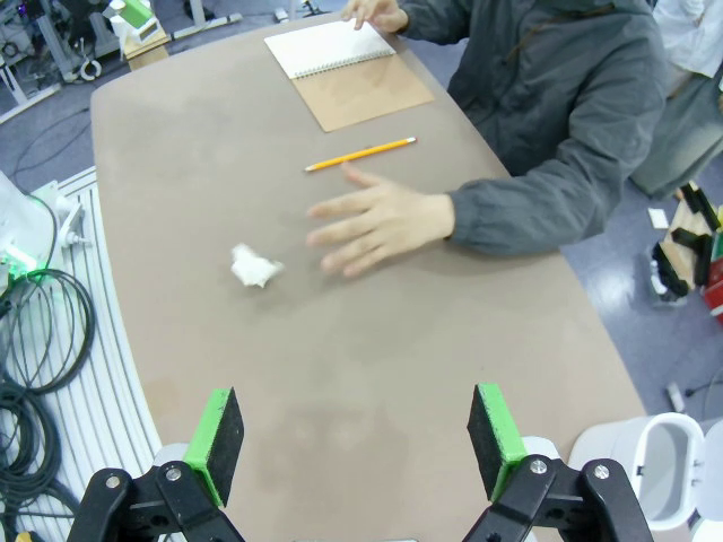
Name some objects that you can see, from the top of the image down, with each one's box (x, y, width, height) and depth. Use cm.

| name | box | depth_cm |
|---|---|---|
| spiral notebook | [264, 21, 169, 111] | 65.0 |
| crumpled white paper | [232, 244, 53, 44] | 48.6 |
| white plastic bin | [568, 413, 155, 118] | 36.6 |

